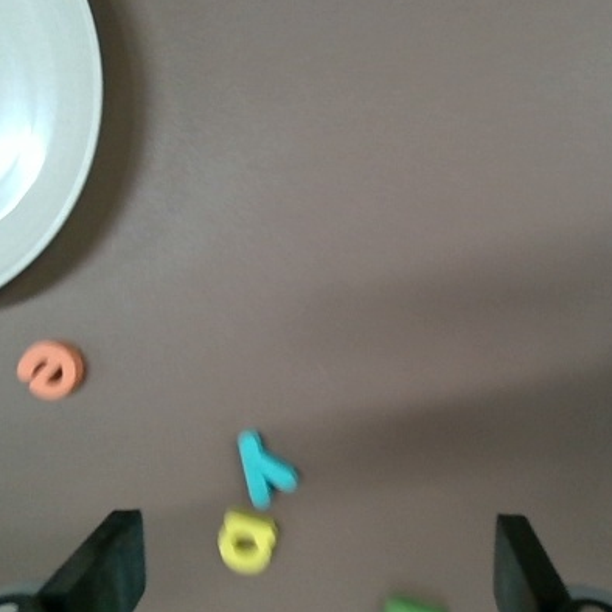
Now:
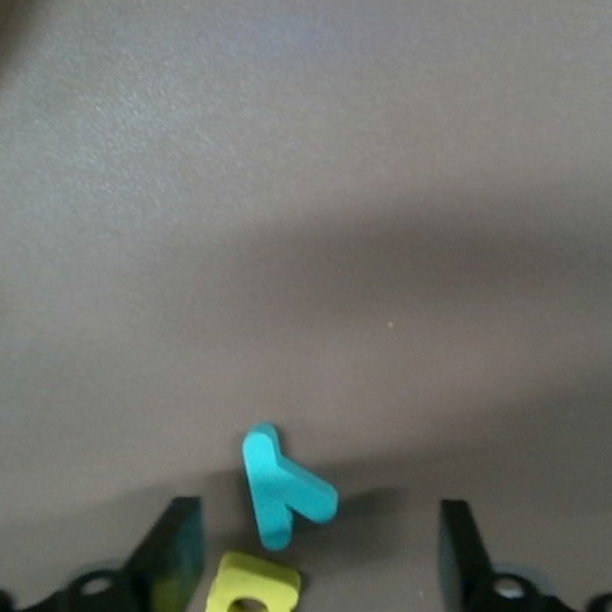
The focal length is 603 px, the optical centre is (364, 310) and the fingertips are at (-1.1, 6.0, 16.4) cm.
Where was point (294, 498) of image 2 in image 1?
[270, 477]
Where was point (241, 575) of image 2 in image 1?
[239, 523]
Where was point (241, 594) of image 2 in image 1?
[240, 535]
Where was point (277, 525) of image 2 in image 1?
[260, 493]
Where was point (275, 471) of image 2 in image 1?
[259, 459]
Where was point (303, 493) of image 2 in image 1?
[275, 473]
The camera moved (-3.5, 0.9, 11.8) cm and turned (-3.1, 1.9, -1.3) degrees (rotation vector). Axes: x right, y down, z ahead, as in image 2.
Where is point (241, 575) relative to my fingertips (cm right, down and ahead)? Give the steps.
In image 1: (239, 523)
Lens distortion: small
With the camera's turn undone = (239, 523) rotated by (3.1, -1.9, 1.3) degrees = (216, 485)
Parallax in y = 485 − 575 = -90 px
Pixels from centre = 485 − 310 = 175 px
Depth = (focal length × move down − pixels from centre × move ahead) / parallax = (603 × 0.9 − 175 × 11.8) / (-90) = (542.7 − 2065) / (-90) = -1522.3 / (-90) = 16.9 cm
Right of the camera = (x − centre x) × depth / focal length = (241 − 364) × 16.9 / 603 = -3.4 cm
Down from the camera = (y − centre y) × depth / focal length = (575 − 310) × 16.9 / 603 = 7.4 cm
From the fingertips = (right, down, depth) − fingertips = (-3.4, 7.4, 16.9) − (-1.1, 6.0, 16.4) = (-2.3, 1.4, 0.5) cm
Is that point where the fingertips would close? maybe
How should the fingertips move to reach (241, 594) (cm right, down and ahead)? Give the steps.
In image 1: (240, 535)
Lens distortion: small
With the camera's turn undone = (240, 535) rotated by (3.1, -1.9, 1.3) degrees = (217, 497)
Parallax in y = 497 − 594 = -97 px
Pixels from centre = 497 − 310 = 187 px
Depth = (focal length × move down − pixels from centre × move ahead) / parallax = (603 × 0.9 − 187 × 11.8) / (-97) = (542.7 − 2206.6) / (-97) = -1663.9 / (-97) = 17.2 cm
Right of the camera = (x − centre x) × depth / focal length = (241 − 364) × 17.2 / 603 = -3.5 cm
Down from the camera = (y − centre y) × depth / focal length = (594 − 310) × 17.2 / 603 = 8.1 cm
From the fingertips = (right, down, depth) − fingertips = (-3.5, 8.1, 17.2) − (-1.1, 6.0, 16.4) = (-2.4, 2.1, 0.8) cm
Is that point where the fingertips would close? no
